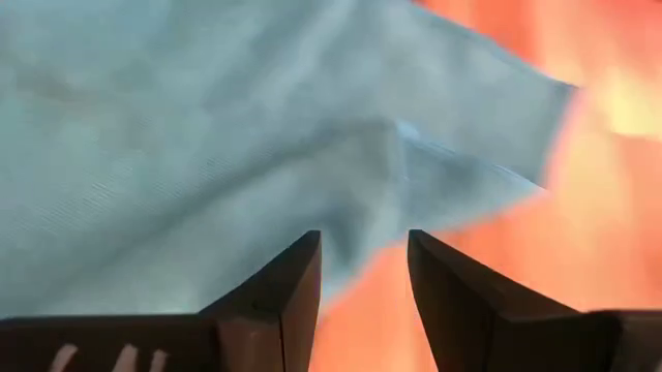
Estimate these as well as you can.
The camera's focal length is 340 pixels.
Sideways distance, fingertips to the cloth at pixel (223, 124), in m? 0.068 to the left
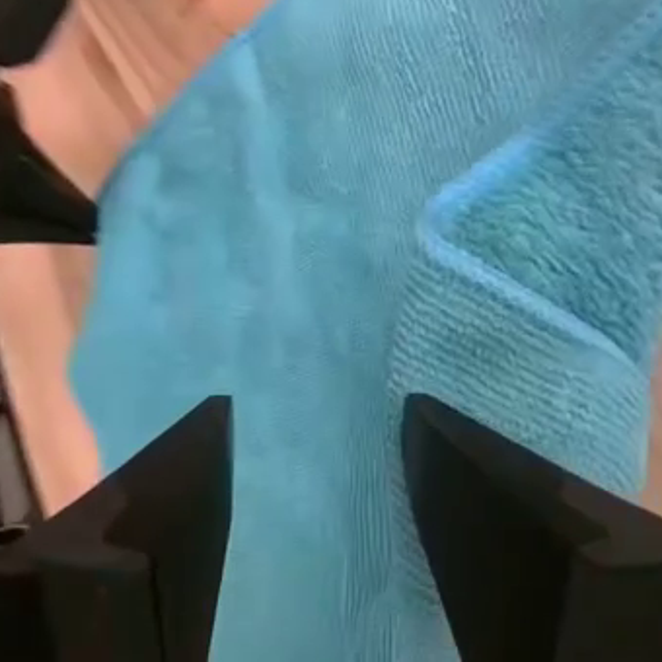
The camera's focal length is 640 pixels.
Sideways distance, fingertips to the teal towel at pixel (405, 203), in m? 0.028 to the right
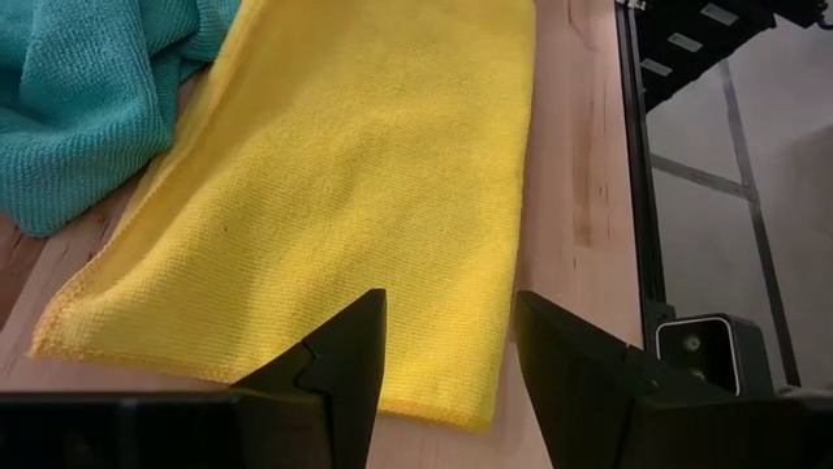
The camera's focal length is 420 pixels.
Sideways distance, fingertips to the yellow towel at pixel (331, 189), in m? 0.055 to the left
